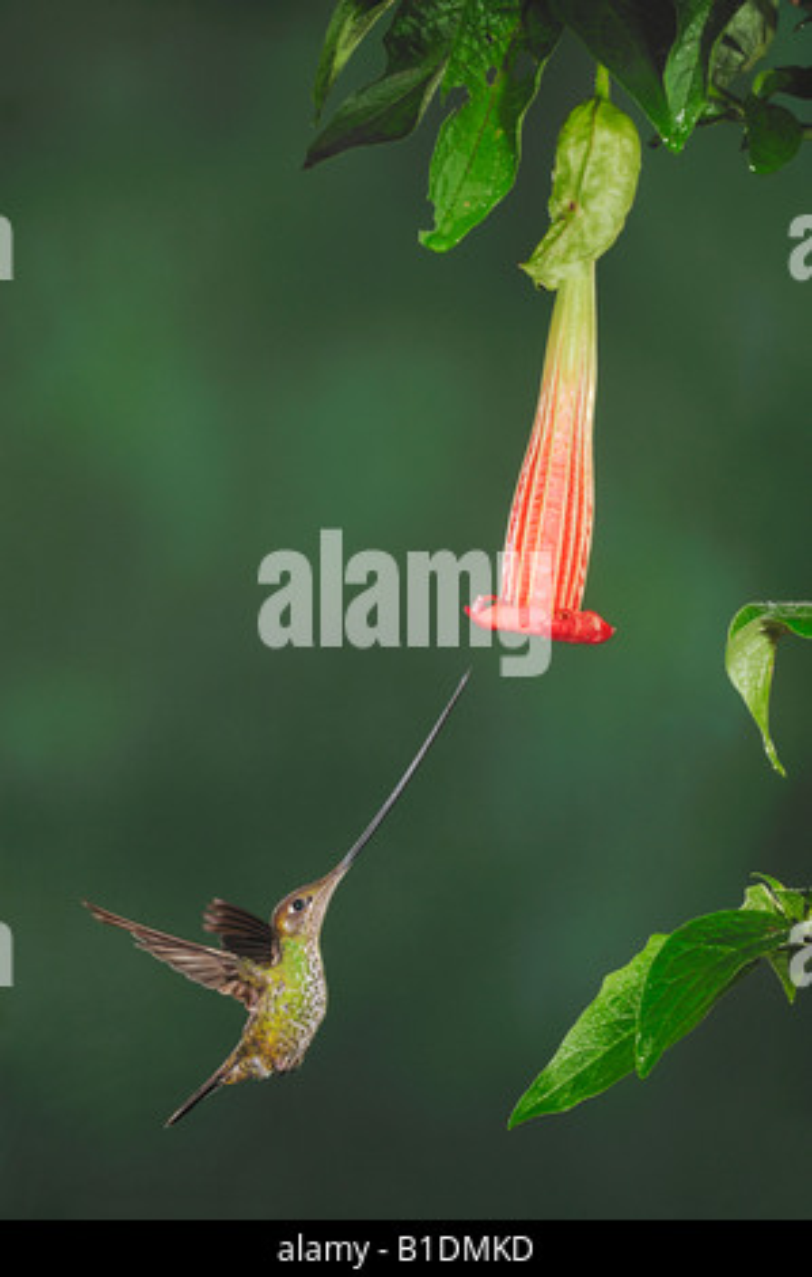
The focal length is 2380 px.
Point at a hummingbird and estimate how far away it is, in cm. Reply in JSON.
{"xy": [267, 960], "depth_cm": 110.8}
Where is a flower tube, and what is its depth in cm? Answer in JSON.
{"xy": [566, 384], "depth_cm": 80.1}
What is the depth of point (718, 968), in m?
0.72
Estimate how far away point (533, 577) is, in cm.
79.6
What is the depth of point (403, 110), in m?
0.72
